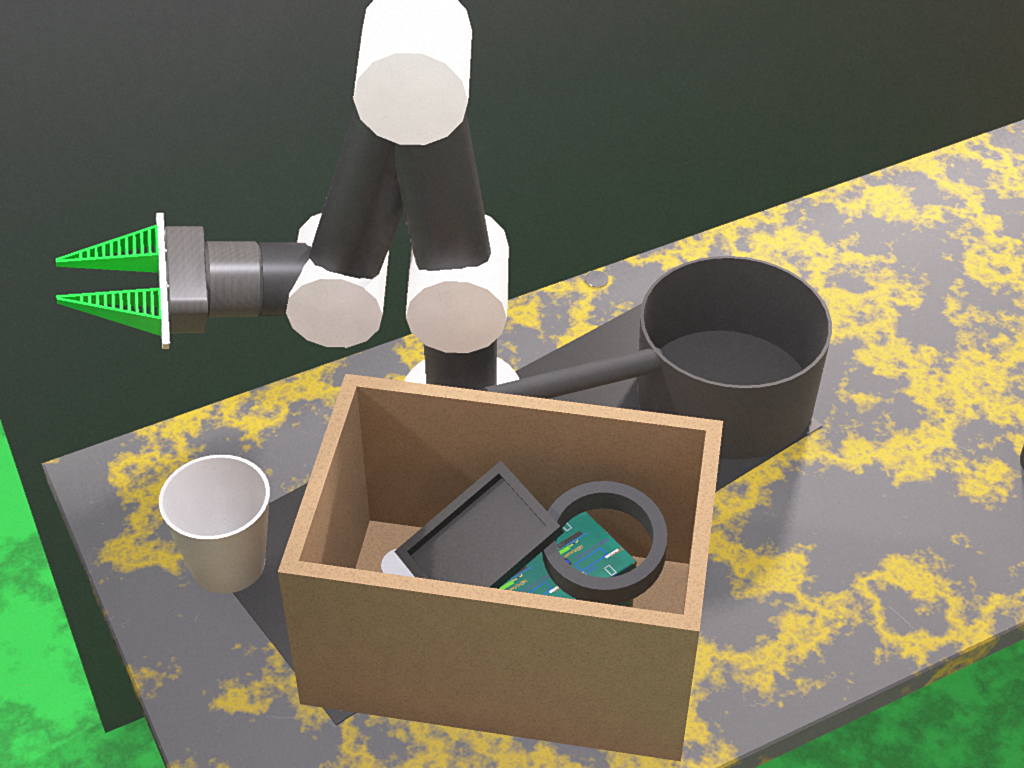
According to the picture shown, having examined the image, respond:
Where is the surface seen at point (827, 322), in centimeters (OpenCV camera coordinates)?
(28.1, -5.5, 144.2)

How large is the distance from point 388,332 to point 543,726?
2.658 feet

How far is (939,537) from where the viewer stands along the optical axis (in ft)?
4.567

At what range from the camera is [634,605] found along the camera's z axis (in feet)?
4.384

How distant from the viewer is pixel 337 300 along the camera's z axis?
139.4 cm

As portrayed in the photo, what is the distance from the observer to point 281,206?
175.1 cm

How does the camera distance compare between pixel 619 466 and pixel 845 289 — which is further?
pixel 845 289

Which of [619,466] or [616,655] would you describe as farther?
[619,466]

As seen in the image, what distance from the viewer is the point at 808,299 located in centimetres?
147.7

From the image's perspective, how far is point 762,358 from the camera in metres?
1.535

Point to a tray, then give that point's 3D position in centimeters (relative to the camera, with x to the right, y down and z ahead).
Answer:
[482, 534], at (-2.3, 11.7, 126.3)

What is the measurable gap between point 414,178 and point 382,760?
448 mm

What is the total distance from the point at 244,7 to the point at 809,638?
31.43 inches

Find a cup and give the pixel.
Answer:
(218, 510)

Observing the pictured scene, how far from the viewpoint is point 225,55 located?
1.591m

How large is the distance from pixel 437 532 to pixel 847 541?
365 millimetres

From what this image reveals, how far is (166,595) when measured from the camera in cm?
134.9

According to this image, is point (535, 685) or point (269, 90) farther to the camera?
point (269, 90)

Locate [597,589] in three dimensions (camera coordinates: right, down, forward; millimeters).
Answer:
(64, 155, 1220)
